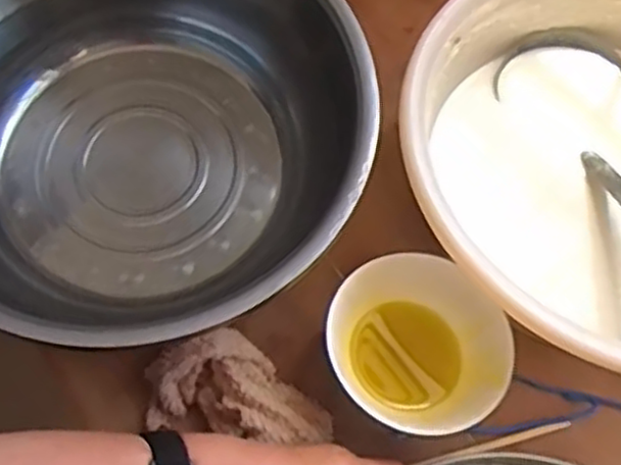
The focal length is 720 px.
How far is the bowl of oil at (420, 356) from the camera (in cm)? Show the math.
Endpoints: (325, 345), (514, 345)
Real size ≈ 14.0 cm
Apparent size = 514 - 325 = 189 px
Depth = focal length · real size / apparent size = 720 · 14.0 / 189 = 53.3 cm
